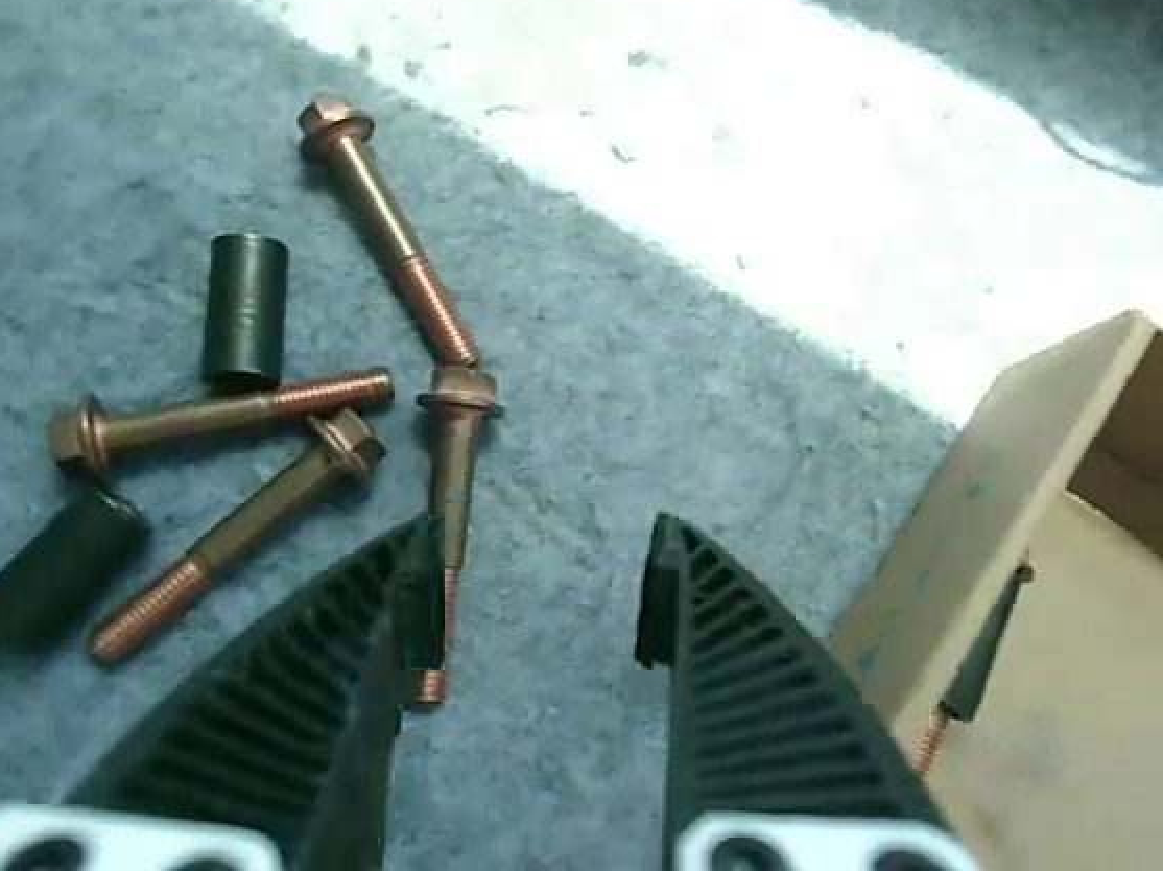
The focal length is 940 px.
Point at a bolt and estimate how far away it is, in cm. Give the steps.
Location: (335, 128)
Endpoints: (313, 100), (476, 345)
Span in the image = √((476 - 313)² + (345 - 100)²) = 294 px
Actual span ≈ 7.2 cm
Depth = focal length × actual span / span in the image = 940 × 7.2 / 294 = 23.0 cm
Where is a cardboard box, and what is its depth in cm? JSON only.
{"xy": [1049, 782], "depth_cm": 21.4}
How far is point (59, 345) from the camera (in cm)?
22.3
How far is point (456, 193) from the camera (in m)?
0.245
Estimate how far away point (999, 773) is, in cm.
21.4
